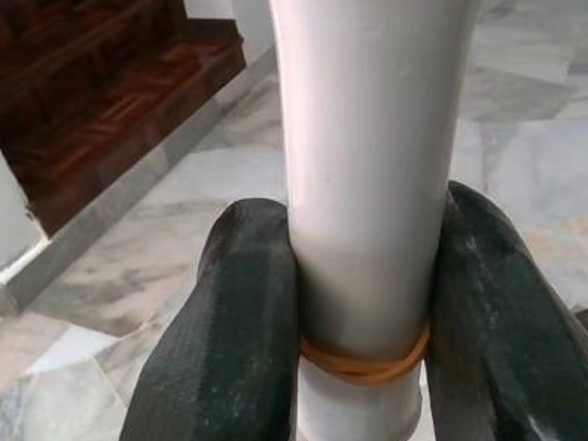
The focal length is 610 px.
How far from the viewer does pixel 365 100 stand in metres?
0.063

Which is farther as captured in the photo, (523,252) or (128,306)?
(128,306)

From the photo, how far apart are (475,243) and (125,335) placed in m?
1.215

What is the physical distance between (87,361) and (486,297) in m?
1.220

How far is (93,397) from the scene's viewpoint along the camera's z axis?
3.657ft

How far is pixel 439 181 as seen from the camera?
0.237 ft

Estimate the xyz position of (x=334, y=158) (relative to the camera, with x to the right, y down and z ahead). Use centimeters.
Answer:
(0.5, -0.7, 6.8)

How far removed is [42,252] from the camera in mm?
1366

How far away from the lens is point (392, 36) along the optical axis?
59mm

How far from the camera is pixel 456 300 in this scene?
0.241ft

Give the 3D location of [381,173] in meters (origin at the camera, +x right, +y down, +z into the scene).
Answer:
(0.010, -0.005, 0.068)

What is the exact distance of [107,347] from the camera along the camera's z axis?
1.202 meters

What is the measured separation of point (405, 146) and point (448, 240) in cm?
2.1

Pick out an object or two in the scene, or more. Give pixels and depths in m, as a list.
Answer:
- cream broom handle (372, 130): 0.065 m

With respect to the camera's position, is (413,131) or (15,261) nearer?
(413,131)

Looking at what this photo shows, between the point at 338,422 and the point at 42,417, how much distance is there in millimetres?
1153

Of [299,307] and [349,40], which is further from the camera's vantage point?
[299,307]

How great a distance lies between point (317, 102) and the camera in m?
0.065
